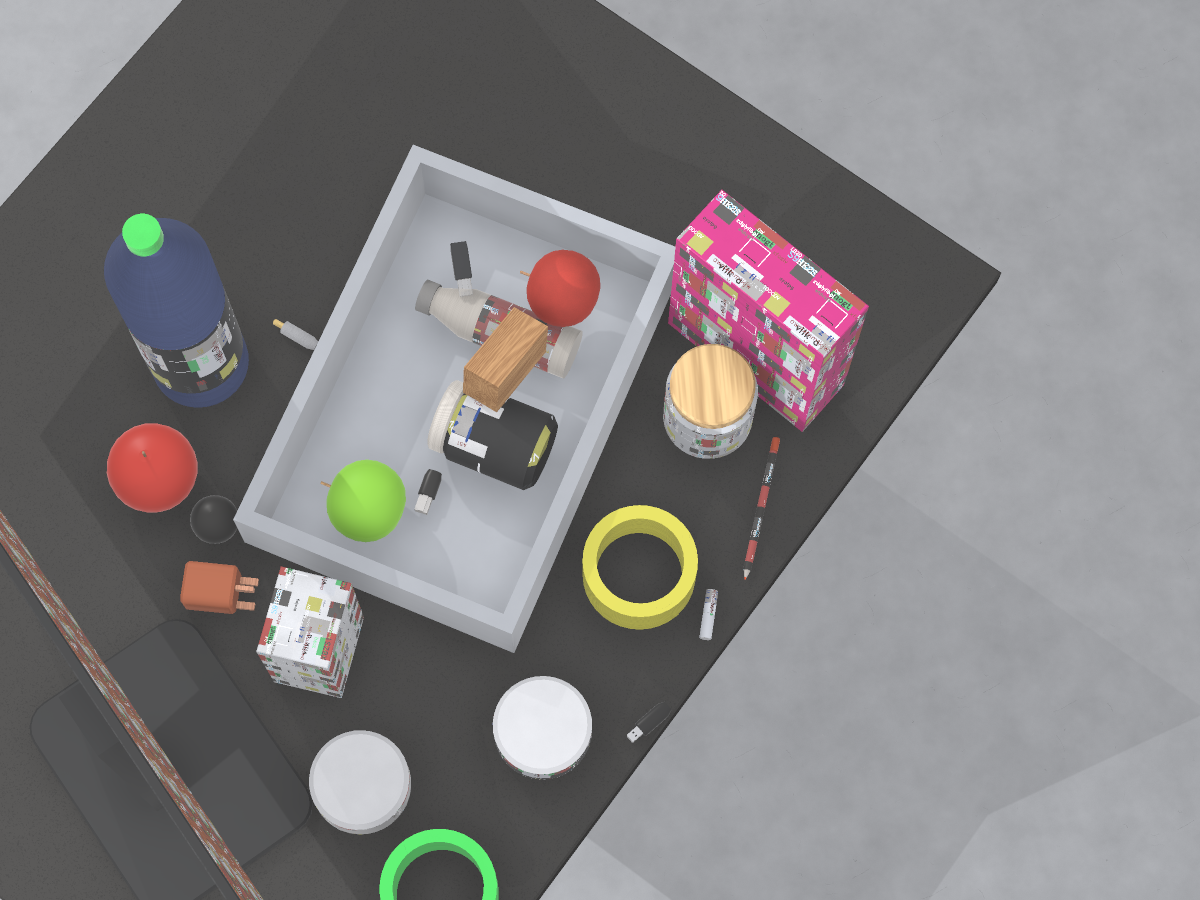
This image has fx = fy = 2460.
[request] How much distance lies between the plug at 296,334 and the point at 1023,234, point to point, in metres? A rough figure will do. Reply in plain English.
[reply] The direct distance between the plug at 296,334 and the point at 1023,234 works out to 1.1 metres.
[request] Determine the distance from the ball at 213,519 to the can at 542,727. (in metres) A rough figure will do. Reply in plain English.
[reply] From the ball at 213,519 to the can at 542,727 it is 0.3 metres.
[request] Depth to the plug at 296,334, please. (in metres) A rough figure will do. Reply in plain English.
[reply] The plug at 296,334 lies at roughly 2.2 metres from the camera.
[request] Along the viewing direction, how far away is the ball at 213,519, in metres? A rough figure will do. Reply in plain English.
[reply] Along the camera's viewing axis, the ball at 213,519 is 2.1 metres out.
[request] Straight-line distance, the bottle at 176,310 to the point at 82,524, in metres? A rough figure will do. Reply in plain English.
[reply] The 3D distance between the bottle at 176,310 and the point at 82,524 comes to 0.3 metres.
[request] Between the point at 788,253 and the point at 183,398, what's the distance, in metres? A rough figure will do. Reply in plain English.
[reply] Taking depth into account, the point at 788,253 and the point at 183,398 are 0.6 metres apart.
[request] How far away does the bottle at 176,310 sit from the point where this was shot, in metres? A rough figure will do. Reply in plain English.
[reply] The z-distance from the camera to the bottle at 176,310 is 2.0 metres.
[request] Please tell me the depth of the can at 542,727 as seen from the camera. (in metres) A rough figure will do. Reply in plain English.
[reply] The distance from the camera to the can at 542,727 is 2.1 metres.
